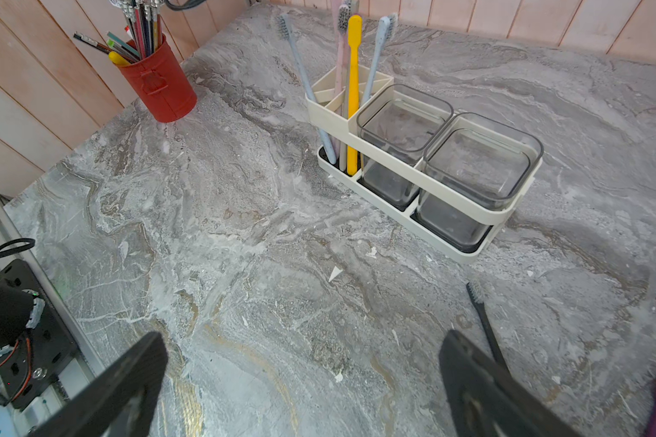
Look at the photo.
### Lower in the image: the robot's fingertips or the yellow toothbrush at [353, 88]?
the robot's fingertips

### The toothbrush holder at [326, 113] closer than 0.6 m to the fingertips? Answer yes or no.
yes

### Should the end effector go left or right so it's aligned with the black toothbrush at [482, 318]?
right

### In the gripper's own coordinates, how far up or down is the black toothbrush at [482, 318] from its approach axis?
down by 0.142 m

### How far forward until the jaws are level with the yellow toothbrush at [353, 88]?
0.256 m

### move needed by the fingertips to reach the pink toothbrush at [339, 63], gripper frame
right by 0.035 m, up by 0.061 m, forward by 0.266 m

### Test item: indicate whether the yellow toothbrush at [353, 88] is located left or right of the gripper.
right

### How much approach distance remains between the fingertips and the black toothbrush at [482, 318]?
0.132 m

